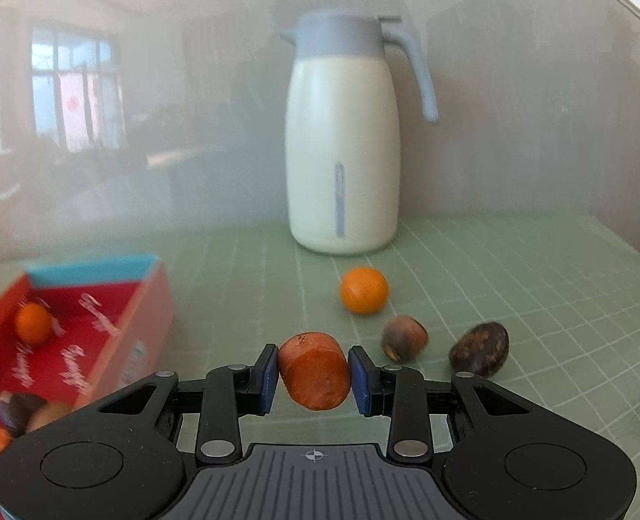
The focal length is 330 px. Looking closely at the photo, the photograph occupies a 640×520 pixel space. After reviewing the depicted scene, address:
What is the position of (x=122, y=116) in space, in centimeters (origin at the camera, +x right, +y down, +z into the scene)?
(-27.2, -20.4, 36.5)

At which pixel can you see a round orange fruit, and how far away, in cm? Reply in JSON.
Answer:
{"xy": [364, 289], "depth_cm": 24.8}

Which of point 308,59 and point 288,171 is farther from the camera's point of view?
point 288,171

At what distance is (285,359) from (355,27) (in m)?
0.304

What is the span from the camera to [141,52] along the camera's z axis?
0.331 metres

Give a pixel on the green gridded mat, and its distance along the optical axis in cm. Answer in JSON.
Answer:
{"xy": [513, 286], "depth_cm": 28.5}

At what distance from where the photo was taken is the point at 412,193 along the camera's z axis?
0.454m

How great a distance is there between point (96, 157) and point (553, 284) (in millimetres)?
607

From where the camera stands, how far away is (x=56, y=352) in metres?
0.209

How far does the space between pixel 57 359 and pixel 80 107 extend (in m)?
0.363

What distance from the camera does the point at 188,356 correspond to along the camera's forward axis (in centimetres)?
22.0

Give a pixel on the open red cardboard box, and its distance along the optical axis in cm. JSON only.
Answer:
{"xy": [94, 322], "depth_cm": 24.9}

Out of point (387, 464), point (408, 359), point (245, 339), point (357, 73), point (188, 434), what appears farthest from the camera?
point (357, 73)

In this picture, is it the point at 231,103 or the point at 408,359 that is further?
the point at 231,103

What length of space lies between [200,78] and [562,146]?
1.929 feet

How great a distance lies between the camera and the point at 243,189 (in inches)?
17.05

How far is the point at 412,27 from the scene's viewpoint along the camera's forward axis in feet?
1.162

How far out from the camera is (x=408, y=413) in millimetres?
73

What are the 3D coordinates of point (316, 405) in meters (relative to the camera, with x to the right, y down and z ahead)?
(-0.001, 0.058, 0.122)

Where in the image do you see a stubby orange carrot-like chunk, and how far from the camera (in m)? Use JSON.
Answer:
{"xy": [314, 376], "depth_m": 0.121}

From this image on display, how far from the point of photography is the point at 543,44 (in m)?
0.360
